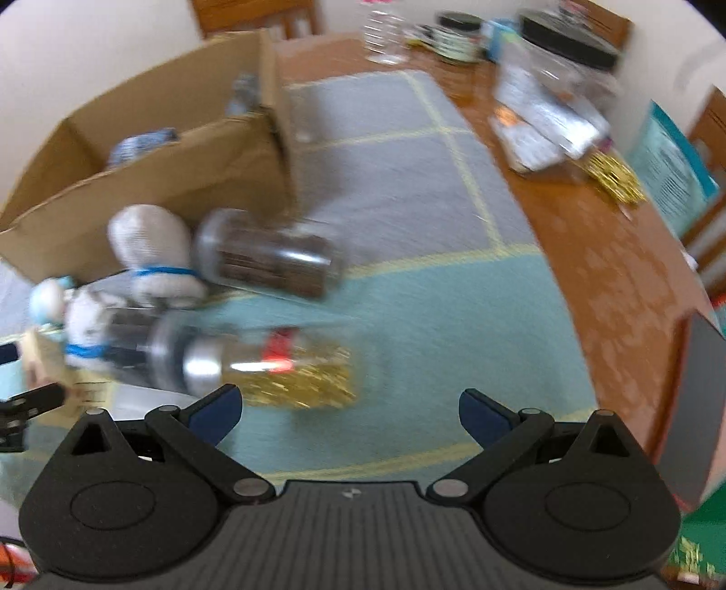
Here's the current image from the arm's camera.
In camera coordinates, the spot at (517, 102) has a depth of 24.5 cm.
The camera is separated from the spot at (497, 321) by 20.2 cm.
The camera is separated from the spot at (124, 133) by 31.1 cm.
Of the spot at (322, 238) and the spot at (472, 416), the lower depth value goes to the spot at (472, 416).
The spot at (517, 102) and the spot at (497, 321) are 21.7 cm apart.
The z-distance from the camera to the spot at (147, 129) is 32.1 cm.
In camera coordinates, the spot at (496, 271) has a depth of 21.8 cm.
